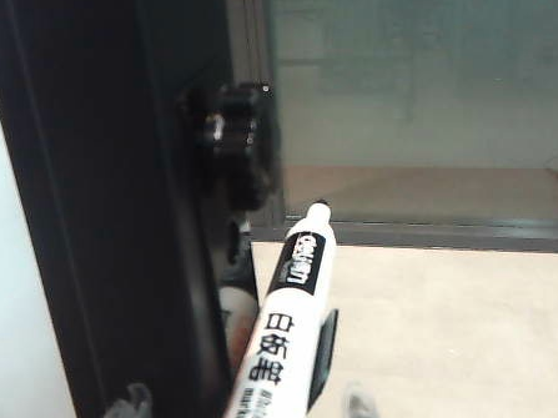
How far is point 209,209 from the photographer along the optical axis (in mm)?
106

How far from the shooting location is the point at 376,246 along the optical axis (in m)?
1.881

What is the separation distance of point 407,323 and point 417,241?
42.0 cm

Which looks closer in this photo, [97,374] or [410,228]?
[97,374]

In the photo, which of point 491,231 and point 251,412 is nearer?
point 251,412

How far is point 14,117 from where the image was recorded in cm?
9.6

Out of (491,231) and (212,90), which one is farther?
(491,231)

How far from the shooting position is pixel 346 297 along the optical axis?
1.626 m

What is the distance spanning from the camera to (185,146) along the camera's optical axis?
9.7 centimetres

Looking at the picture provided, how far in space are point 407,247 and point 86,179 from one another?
1836 millimetres

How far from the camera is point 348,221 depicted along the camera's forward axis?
1.903 meters

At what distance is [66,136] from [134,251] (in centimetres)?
2.3

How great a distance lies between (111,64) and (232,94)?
0.022 m

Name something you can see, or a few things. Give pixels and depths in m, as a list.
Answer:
- pen (274, 369): 0.116 m

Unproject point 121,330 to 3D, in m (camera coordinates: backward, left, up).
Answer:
(-0.110, 0.030, -0.023)

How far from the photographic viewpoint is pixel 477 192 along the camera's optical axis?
1824 millimetres

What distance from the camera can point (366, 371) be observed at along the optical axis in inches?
53.15

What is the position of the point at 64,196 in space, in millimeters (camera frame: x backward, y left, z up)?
(-99, 37, 2)
